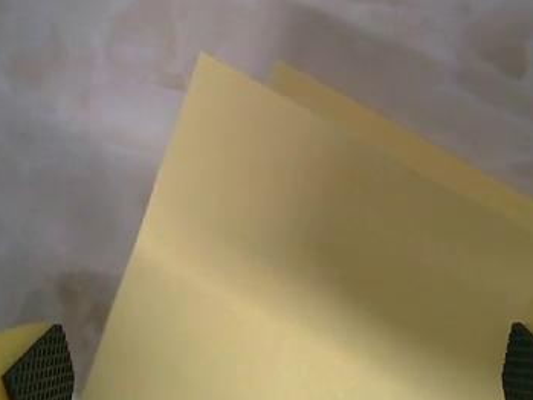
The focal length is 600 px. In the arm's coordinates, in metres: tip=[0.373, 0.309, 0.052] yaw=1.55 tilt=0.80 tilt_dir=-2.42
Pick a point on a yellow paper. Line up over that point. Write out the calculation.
Yellow paper: pixel (318, 304)
Where the gripper would land: (373, 320)
Gap right in the picture ≈ -0.013 m
Gap up in the picture ≈ 0.002 m
Picture right, in the arm's axes = (cos(yaw), sin(yaw)) = (cos(1.55), sin(1.55)) = (0.021, 1.000)
Picture up, in the arm's axes = (-sin(yaw), cos(yaw)) = (-1.000, 0.021)
Move = gap right × picture right + gap up × picture up = -0.013 × (0.021, 1.000) + 0.002 × (-1.000, 0.021) = (-0.002, -0.013) m
Target = tip + move = (0.373, 0.309) + (-0.002, -0.013) = (0.371, 0.296) m
Length of the move = √((-0.002)² + (-0.013)²) = 0.013 m
Already lined up (within 0.02 m)? 0.013 < 0.02, so yes
